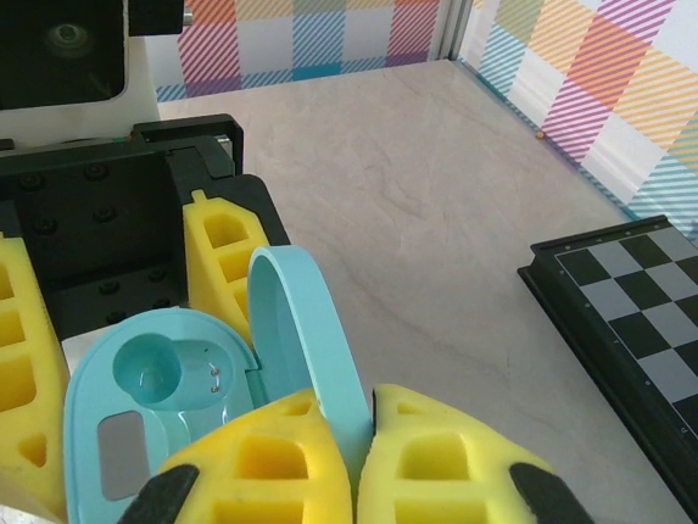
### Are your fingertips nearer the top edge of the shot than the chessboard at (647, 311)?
No.

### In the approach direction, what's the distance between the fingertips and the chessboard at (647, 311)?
Roughly 296 mm ahead of the tips.

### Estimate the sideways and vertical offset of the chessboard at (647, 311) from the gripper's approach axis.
You'd move 277 mm right and 186 mm down.

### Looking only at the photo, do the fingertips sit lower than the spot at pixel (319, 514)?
No.

